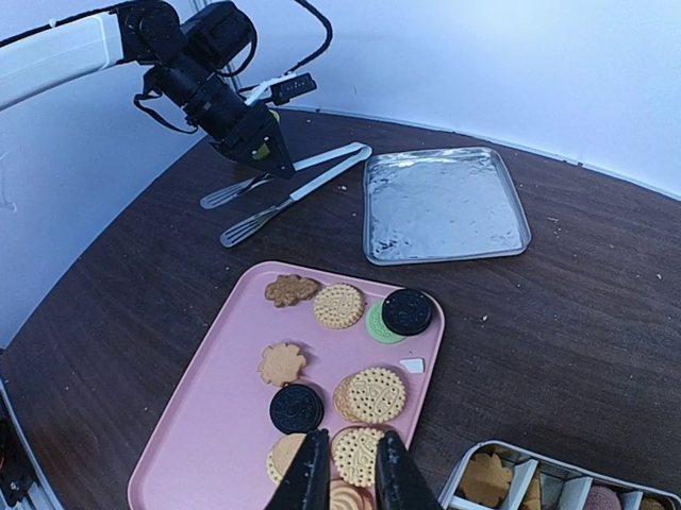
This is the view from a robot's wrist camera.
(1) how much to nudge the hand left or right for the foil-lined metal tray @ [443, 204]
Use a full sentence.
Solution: I need to move sideways to line up with the foil-lined metal tray @ [443, 204], and the move is 11.4 cm right.
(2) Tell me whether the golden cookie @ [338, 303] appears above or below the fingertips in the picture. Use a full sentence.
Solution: The golden cookie @ [338, 303] appears above the fingertips in the picture.
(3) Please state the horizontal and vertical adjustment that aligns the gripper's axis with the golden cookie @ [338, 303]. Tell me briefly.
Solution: It's 0.9 cm left and 9.5 cm down.
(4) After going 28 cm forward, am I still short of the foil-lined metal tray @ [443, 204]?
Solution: yes
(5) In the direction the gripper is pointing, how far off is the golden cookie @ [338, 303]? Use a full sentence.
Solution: Along the gripper's pointing direction, the golden cookie @ [338, 303] lies ahead of the fingertips by 23.2 cm.
